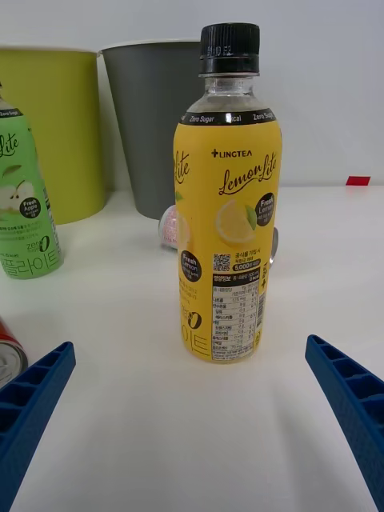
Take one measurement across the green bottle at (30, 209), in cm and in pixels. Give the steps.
Real span ≈ 15.5 cm
Opposite edges: (30, 128), (30, 278)
Apparent span = 278 - 128 = 150 px
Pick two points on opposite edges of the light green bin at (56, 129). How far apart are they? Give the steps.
Real span ≈ 22.7 cm
Opposite edges: (45, 49), (62, 223)
Apparent span = √((62 - 45)² + (223 - 49)²) = 175 px
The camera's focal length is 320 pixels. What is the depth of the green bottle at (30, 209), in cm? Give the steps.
Distance = focal length × real span / apparent span = 320 × 15.5 / 150 = 33.1 cm
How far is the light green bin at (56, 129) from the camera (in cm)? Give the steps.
Distance = focal length × real span / apparent span = 320 × 22.7 / 175 = 41.5 cm
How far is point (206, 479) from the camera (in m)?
0.165
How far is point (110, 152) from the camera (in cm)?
57.5
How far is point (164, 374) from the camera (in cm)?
22.6
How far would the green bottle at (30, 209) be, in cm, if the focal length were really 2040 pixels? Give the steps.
Distance = focal length × real span / apparent span = 2040 × 15.5 / 150 = 210.8 cm
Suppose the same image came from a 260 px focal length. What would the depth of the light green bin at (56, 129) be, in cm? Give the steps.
Distance = focal length × real span / apparent span = 260 × 22.7 / 175 = 33.7 cm
